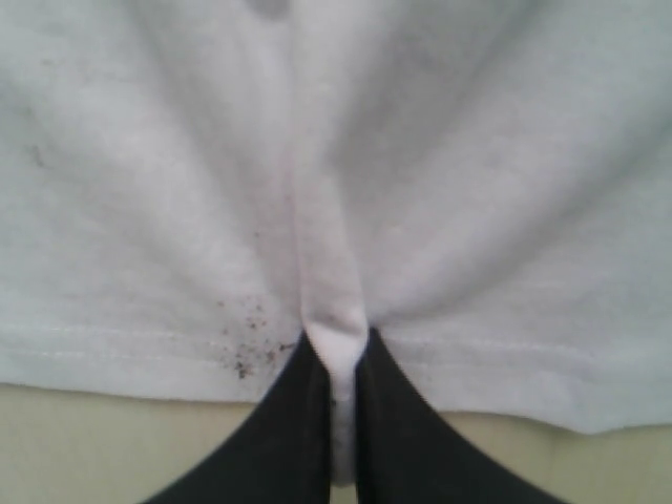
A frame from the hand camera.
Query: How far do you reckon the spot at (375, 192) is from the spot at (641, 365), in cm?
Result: ~7.9 cm
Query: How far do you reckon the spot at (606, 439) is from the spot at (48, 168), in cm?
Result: ~15.1 cm
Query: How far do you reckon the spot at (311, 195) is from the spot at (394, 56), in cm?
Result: ~3.1 cm
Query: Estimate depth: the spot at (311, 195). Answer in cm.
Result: ~10.5 cm
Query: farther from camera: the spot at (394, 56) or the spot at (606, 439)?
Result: the spot at (606, 439)
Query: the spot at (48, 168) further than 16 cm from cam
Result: no
